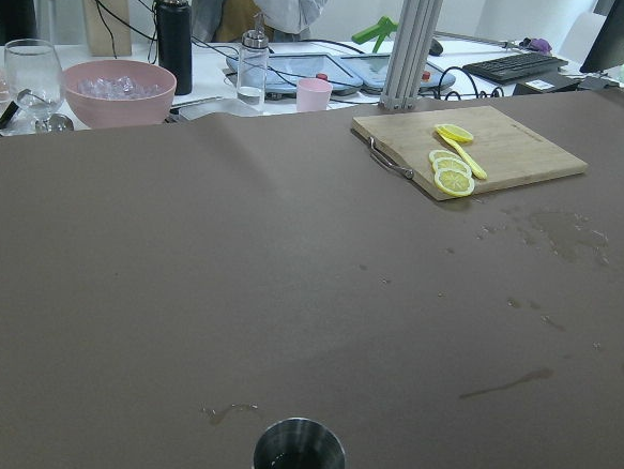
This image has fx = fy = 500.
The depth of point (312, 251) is 22.3in.
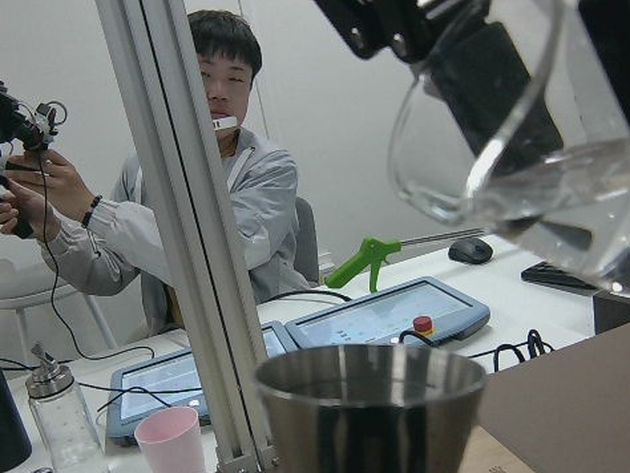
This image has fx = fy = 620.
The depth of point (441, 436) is 5.7in.
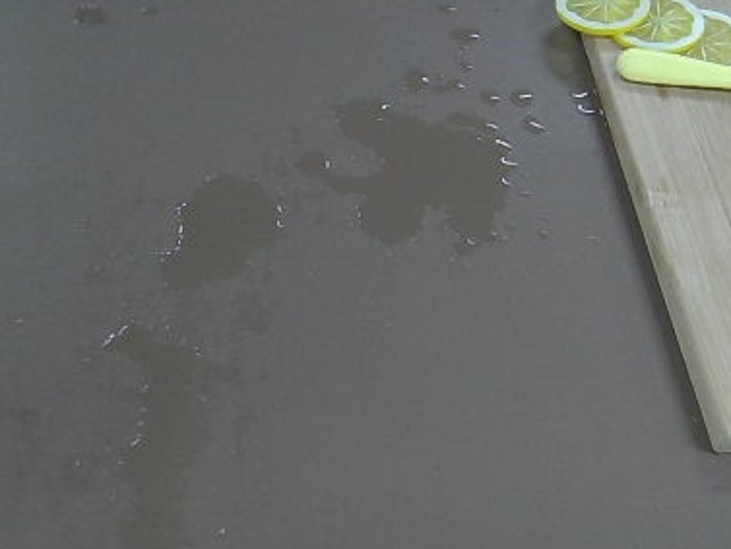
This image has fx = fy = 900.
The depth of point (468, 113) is 21.3in.
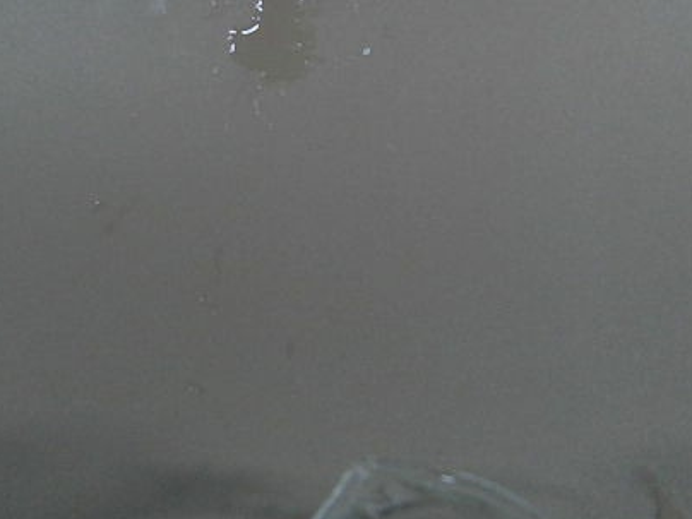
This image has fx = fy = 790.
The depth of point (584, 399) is 7.7in.
